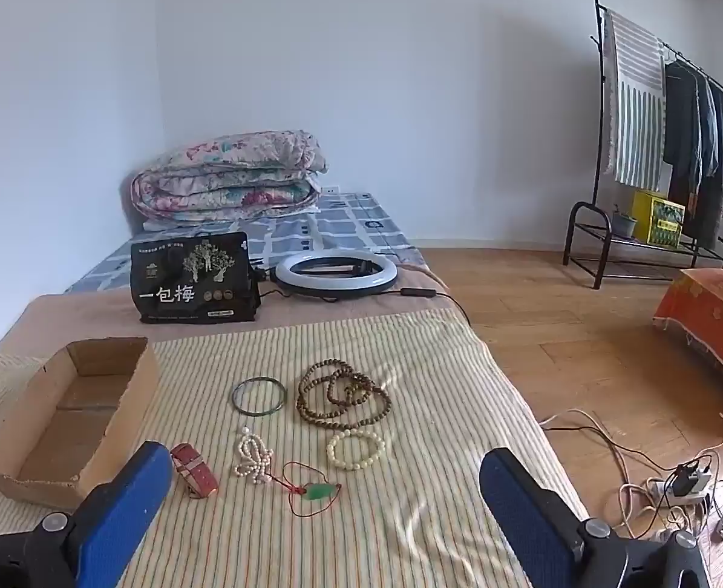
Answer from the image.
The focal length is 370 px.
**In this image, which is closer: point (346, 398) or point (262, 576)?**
point (262, 576)

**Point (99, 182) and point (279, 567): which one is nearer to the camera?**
point (279, 567)

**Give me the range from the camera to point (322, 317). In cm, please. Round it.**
65 centimeters

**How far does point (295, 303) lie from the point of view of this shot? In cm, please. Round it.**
69 centimeters

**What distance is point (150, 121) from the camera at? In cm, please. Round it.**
141 centimeters

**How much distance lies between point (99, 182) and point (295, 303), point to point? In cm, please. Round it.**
94 centimeters

